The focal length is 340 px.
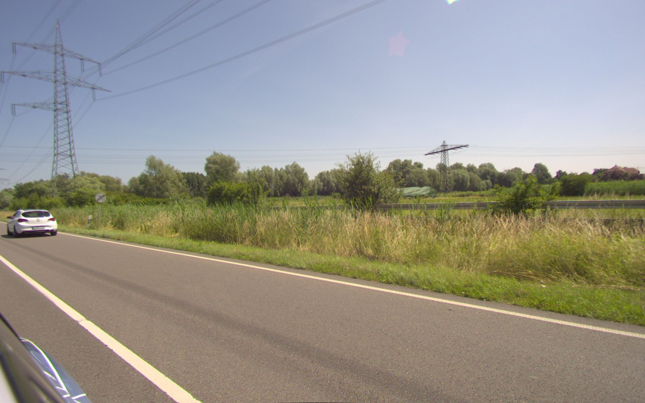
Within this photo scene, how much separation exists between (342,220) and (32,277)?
771 centimetres

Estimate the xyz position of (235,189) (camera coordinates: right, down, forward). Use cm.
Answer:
(-663, -82, 2710)

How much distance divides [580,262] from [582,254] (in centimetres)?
19

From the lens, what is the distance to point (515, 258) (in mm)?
6681

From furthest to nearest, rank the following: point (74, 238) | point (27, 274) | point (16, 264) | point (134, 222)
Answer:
point (134, 222), point (74, 238), point (16, 264), point (27, 274)

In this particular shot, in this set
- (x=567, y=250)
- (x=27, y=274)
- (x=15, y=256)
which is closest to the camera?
(x=567, y=250)

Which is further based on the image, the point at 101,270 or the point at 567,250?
the point at 101,270

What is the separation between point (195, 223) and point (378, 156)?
995 centimetres

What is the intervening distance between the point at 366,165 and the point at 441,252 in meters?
11.9

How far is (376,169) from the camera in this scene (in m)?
19.1

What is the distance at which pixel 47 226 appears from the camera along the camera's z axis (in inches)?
652

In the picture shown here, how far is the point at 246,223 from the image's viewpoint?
1312cm

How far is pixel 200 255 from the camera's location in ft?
34.3

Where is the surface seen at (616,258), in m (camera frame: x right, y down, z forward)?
(5.38, 1.01, 6.03)

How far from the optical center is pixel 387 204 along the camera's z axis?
19.1m

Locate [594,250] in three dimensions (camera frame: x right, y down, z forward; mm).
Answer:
(5176, 907, 6264)

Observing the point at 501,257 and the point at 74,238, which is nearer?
the point at 501,257

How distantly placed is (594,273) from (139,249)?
41.8 feet

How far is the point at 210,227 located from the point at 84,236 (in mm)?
9259

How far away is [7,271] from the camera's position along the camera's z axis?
7963 mm

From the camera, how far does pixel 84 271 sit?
799 centimetres

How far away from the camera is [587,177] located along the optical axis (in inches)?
2470

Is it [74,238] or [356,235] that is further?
[74,238]
